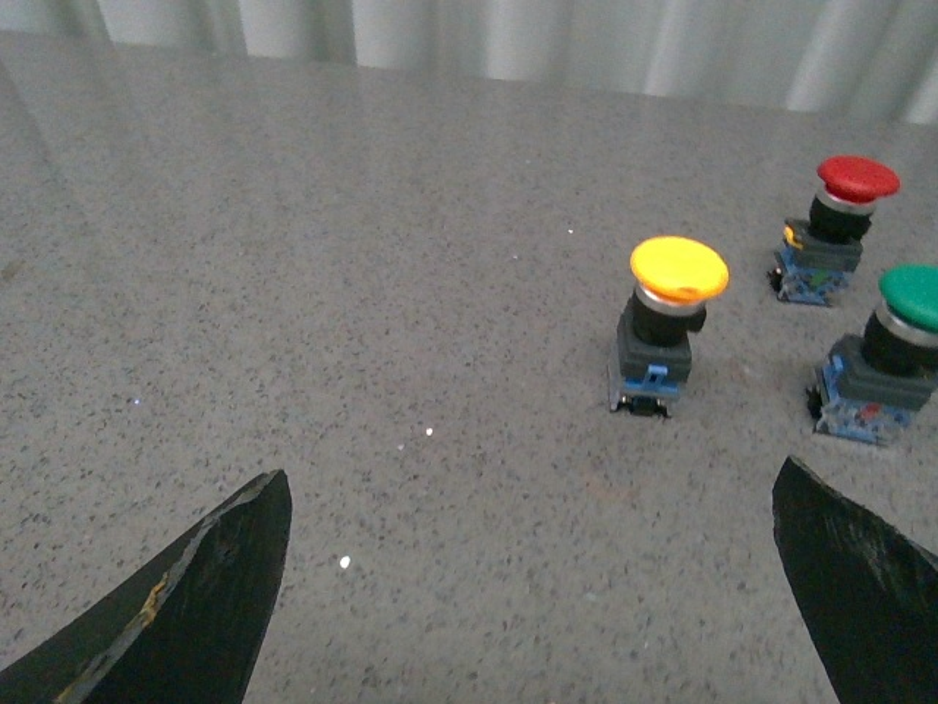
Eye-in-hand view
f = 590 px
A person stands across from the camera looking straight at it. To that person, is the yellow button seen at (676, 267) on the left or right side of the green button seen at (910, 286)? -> Right.
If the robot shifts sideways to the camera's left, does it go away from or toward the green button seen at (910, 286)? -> Away from.
